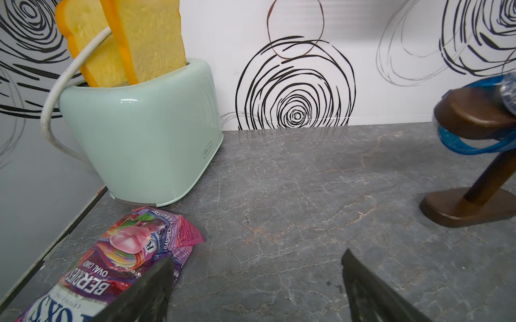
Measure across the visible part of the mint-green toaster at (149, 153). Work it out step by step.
Real span ≈ 15.0 cm
Edge pixels: (134, 85), (162, 205)
Apparent span = √((162 − 134)² + (205 − 85)²) = 123 px
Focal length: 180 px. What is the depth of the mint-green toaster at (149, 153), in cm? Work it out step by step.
Distance from the camera = focal length × real span ÷ apparent span = 180 × 15.0 ÷ 123 = 22.0 cm
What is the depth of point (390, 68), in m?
0.438
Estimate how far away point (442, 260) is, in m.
0.204
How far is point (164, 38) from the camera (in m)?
0.234
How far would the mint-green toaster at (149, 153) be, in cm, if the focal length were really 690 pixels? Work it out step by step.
Distance from the camera = focal length × real span ÷ apparent span = 690 × 15.0 ÷ 123 = 84.1 cm
